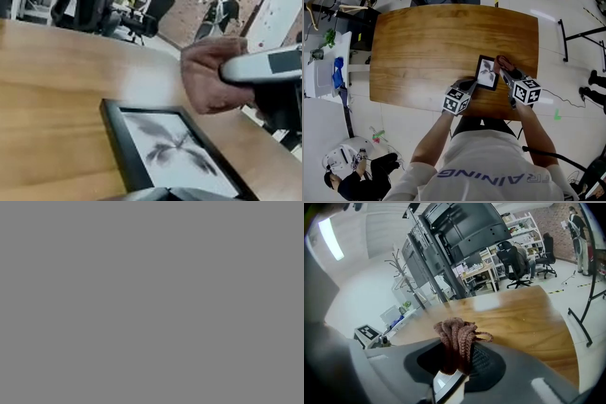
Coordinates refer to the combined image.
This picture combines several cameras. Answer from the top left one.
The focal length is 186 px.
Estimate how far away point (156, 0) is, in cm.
269.5
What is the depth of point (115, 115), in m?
0.183
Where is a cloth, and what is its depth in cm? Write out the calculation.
Pixel: (207, 79)
Opposite edges: (209, 37), (221, 111)
Size in pixels = √((221 − 209)² + (111 − 37)²) = 75 px
True size ≈ 8.0 cm
Depth = focal length × true size ÷ size in pixels = 186 × 8.0 ÷ 75 = 19.8 cm
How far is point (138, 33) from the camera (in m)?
2.873
